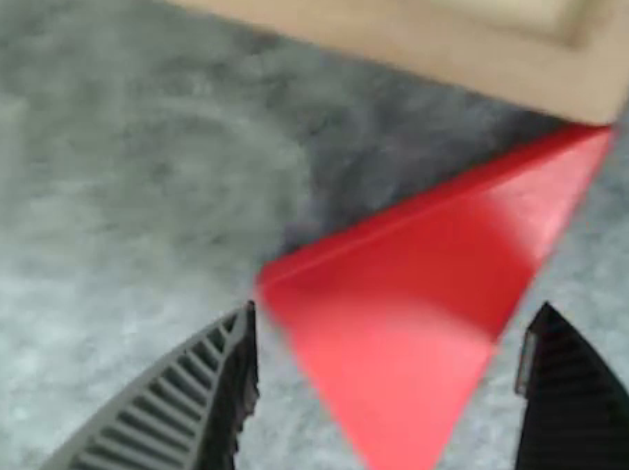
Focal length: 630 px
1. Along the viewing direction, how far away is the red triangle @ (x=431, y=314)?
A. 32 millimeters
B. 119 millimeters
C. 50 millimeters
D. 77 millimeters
B. 119 millimeters
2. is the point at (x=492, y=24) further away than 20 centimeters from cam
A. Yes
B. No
B. No
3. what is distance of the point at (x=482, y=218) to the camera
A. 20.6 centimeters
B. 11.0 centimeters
B. 11.0 centimeters
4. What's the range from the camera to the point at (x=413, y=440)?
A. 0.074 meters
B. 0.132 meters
B. 0.132 meters
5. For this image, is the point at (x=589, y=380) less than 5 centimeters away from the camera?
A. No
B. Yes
A. No
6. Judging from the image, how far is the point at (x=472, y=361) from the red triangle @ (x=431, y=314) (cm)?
1.4 centimeters.
